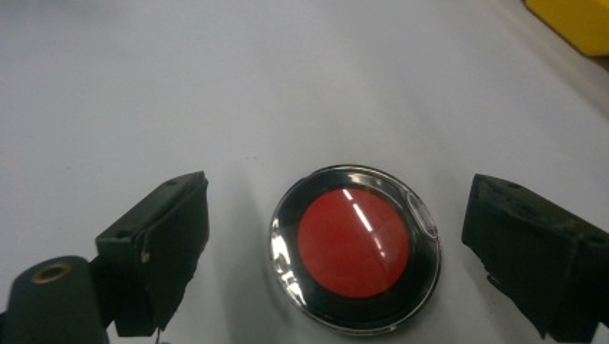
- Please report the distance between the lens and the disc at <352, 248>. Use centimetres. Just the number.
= 11.0
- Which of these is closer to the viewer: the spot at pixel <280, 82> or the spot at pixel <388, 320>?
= spot at pixel <388, 320>
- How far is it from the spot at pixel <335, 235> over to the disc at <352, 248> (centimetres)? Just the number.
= 0.8
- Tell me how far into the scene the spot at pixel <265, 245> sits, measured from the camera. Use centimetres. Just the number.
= 11.8
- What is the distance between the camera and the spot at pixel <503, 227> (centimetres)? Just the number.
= 7.3
